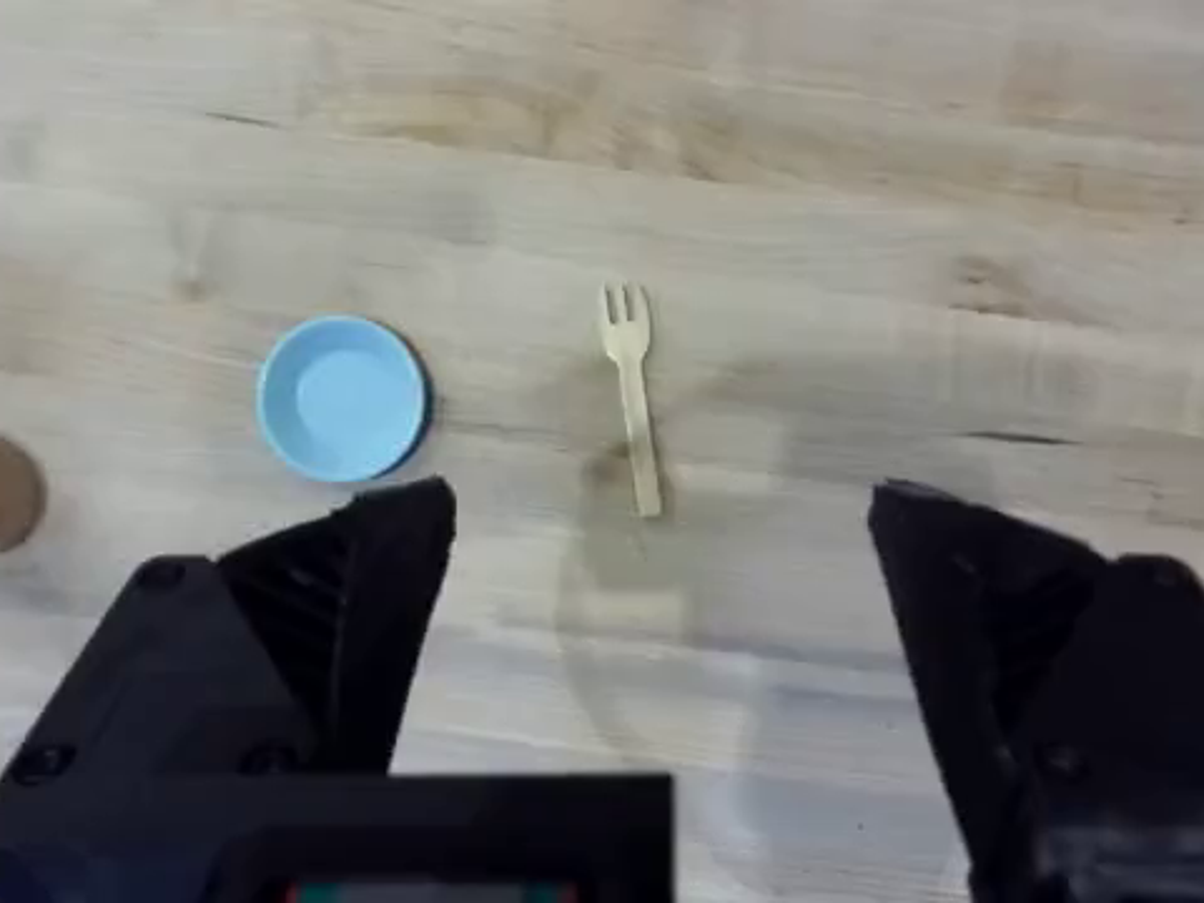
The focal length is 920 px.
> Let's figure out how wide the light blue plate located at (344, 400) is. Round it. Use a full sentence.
The width of the light blue plate located at (344, 400) is 8 cm.
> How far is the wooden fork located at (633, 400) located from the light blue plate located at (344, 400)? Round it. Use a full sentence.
The distance of the wooden fork located at (633, 400) from the light blue plate located at (344, 400) is about 14 cm.
